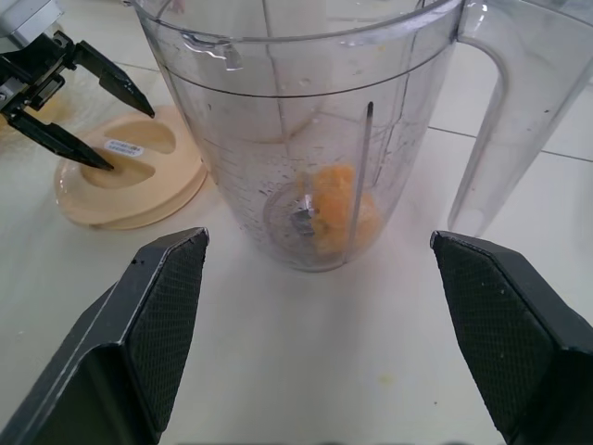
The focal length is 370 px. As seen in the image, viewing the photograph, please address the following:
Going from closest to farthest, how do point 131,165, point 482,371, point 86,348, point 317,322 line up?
point 86,348
point 482,371
point 317,322
point 131,165

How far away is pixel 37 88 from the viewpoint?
254 millimetres

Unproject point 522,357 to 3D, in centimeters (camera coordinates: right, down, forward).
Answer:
(4.0, 2.4, 6.3)

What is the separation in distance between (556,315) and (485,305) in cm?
1.5

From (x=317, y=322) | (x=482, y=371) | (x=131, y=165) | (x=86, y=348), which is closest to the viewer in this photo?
(x=86, y=348)

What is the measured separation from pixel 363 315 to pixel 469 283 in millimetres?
136

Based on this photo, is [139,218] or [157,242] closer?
[157,242]

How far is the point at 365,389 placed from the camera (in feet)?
0.615

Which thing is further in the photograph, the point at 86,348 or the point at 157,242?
the point at 157,242

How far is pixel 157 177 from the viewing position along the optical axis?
11.10 inches

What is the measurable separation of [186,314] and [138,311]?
0.021 metres

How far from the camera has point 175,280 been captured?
7.5 centimetres

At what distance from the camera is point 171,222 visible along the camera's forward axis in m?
0.277

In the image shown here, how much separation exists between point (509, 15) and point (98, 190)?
278 millimetres

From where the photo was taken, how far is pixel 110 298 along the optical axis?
0.209 ft

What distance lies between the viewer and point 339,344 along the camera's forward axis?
204 millimetres

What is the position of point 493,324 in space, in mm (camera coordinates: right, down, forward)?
(40, 20, 71)

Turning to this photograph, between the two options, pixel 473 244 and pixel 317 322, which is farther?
pixel 317 322

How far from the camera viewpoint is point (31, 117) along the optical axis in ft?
0.853

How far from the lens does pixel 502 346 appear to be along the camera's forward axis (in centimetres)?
6.8

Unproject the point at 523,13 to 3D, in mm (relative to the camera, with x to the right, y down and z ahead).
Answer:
(72, -65, 113)

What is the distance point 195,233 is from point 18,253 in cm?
25.6

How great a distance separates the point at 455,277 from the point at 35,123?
0.295 meters
